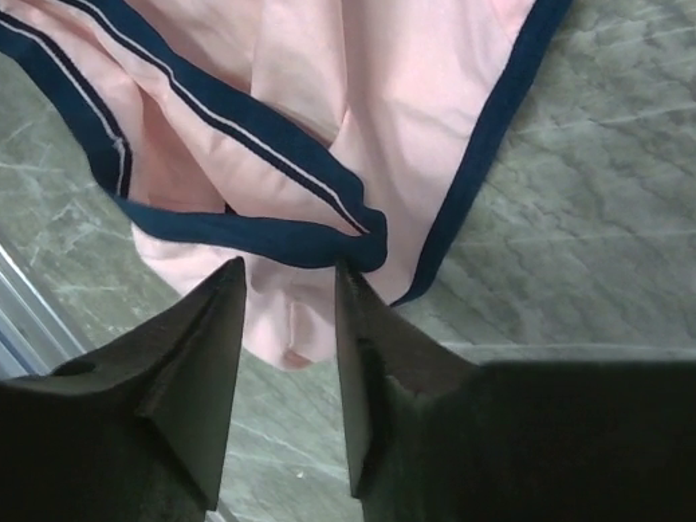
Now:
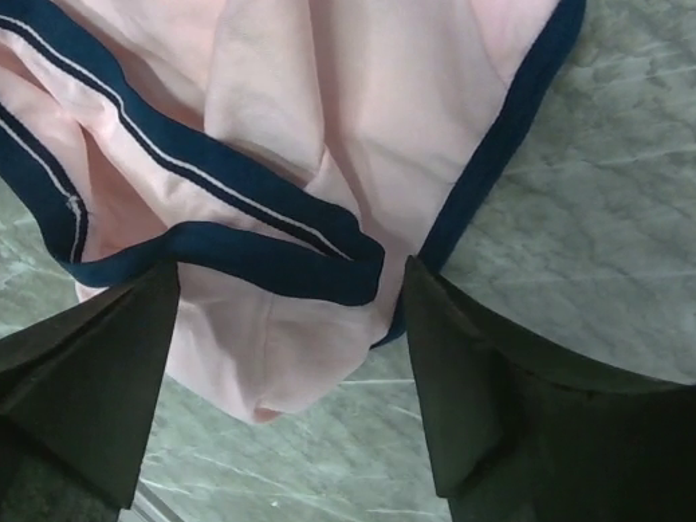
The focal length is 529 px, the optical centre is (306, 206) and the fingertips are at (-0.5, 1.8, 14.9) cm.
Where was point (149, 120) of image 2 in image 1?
[198, 83]
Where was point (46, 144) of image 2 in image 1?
[107, 102]
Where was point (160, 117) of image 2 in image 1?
[210, 80]
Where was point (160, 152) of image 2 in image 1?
[207, 110]
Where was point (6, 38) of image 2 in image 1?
[82, 18]
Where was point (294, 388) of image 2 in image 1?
[318, 339]
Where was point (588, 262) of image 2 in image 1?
[597, 221]
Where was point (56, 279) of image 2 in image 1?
[118, 240]
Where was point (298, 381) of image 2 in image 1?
[321, 334]
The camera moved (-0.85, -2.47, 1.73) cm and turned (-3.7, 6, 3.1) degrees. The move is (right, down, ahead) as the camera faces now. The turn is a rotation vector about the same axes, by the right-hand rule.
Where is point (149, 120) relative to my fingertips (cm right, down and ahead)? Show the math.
Same point in image 1: (198, 83)
Lens distortion: small
Without the rotation = (198, 83) rotated by (3.7, -6, -3.1) degrees = (129, 50)
Parallax in y = 50 - 120 = -70 px
Pixels from centre = 50 - 206 = -156 px
Depth = (focal length · move down - pixels from centre · move ahead) / parallax = (529 · (-2.47) - (-156) · 1.73) / (-70) = (-1306.63 - (-269.88)) / (-70) = -1036.75 / (-70) = 14.8 cm
Right of the camera = (x - centre x) · depth / focal length = (149 - 306) · 14.8 / 529 = -4.4 cm
Down from the camera = (y - centre y) · depth / focal length = (120 - 206) · 14.8 / 529 = -2.4 cm
Offset = (right, down, depth) - fingertips = (-4.4, -2.4, 14.8) - (-0.5, 1.8, 14.9) = (-3.9, -4.2, -0.1) cm
Is that point where the fingertips would close? no
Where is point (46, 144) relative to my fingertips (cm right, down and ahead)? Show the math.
Same point in image 1: (107, 102)
Lens distortion: small
Without the rotation = (107, 102) rotated by (3.7, -6, -3.1) degrees = (31, 73)
Parallax in y = 73 - 144 = -71 px
Pixels from centre = 73 - 206 = -133 px
Depth = (focal length · move down - pixels from centre · move ahead) / parallax = (529 · (-2.47) - (-133) · 1.73) / (-71) = (-1306.63 - (-230.09)) / (-71) = -1076.54 / (-71) = 15.2 cm
Right of the camera = (x - centre x) · depth / focal length = (46 - 306) · 15.2 / 529 = -7.5 cm
Down from the camera = (y - centre y) · depth / focal length = (144 - 206) · 15.2 / 529 = -1.8 cm
Offset = (right, down, depth) - fingertips = (-7.5, -1.8, 15.2) - (-0.5, 1.8, 14.9) = (-7.0, -3.6, 0.3) cm
Is that point where the fingertips would close? no
